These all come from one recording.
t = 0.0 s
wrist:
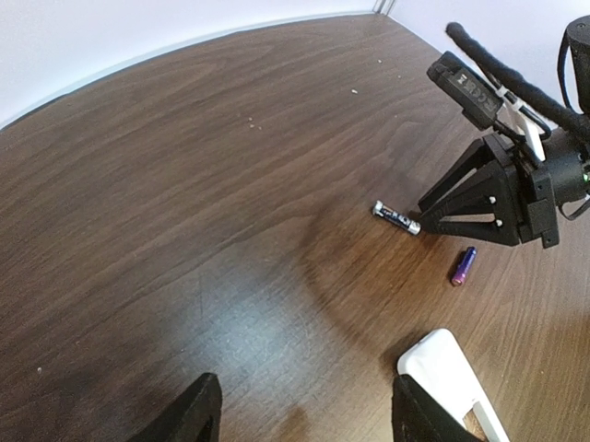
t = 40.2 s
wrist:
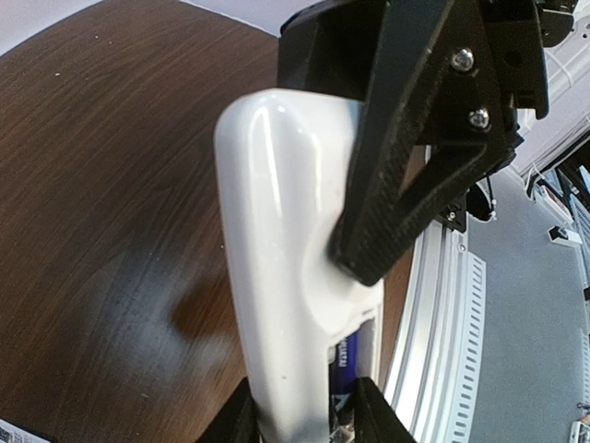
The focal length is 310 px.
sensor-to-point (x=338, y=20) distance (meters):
0.09
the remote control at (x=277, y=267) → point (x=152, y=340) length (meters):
0.21
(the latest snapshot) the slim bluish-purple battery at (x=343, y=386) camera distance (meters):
0.08
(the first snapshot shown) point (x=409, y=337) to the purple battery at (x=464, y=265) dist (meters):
0.09
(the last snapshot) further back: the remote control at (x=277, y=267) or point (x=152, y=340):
point (x=152, y=340)
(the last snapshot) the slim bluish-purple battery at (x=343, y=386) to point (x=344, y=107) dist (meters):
0.07
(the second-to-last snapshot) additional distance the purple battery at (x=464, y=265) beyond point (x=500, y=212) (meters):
0.05
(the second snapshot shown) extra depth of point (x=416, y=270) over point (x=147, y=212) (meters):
0.08
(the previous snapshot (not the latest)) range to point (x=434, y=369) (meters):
0.17
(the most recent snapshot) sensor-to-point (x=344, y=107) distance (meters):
0.07
